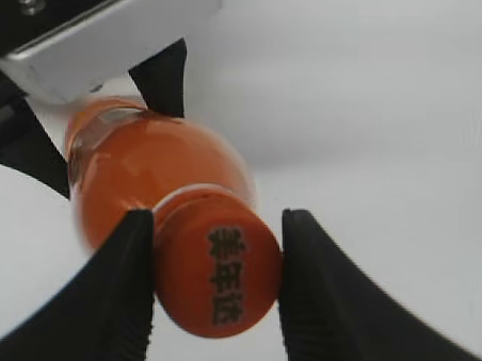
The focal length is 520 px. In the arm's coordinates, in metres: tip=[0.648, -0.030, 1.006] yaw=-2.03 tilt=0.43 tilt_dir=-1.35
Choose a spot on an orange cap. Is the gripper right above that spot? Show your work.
Orange cap: pixel (218, 275)
Where the gripper would land: (219, 253)
Error right in the picture ≈ -0.004 m
Error up in the picture ≈ -0.001 m
Picture right, in the arm's axes = (cos(yaw), sin(yaw)) = (cos(-2.03), sin(-2.03)) = (-0.443, -0.896)
Picture up, in the arm's axes = (-sin(yaw), cos(yaw)) = (0.896, -0.443)
Move = error right × picture right + error up × picture up = -0.004 × (-0.443, -0.896) + (-0.001) × (0.896, -0.443) = (0.001, 0.004) m
Target = tip + move = (0.648, -0.030) + (0.001, 0.004) = (0.649, -0.026) m
Length of the move = √(0.001² + 0.004²) = 0.004 m
Lined up (within 0.02 m)? 0.004 < 0.02, so yes
